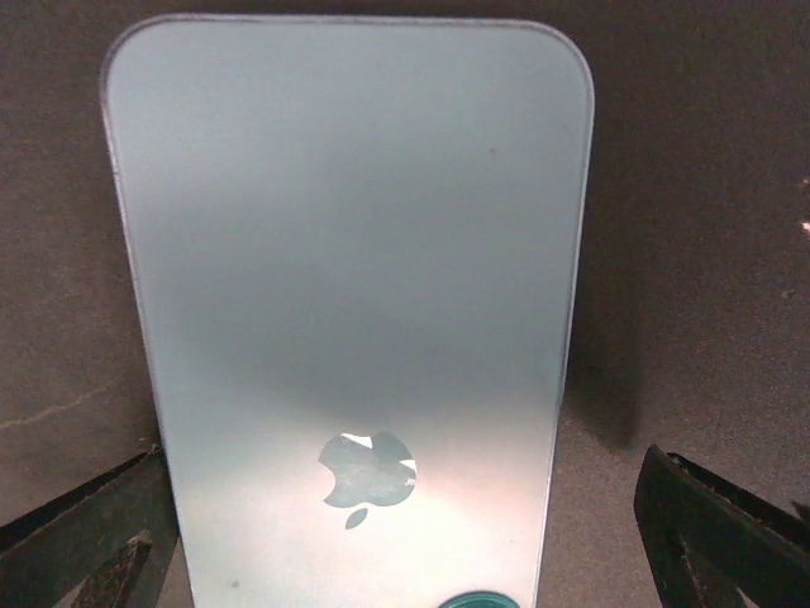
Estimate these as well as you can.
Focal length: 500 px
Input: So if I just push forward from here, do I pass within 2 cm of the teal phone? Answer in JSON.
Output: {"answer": false}
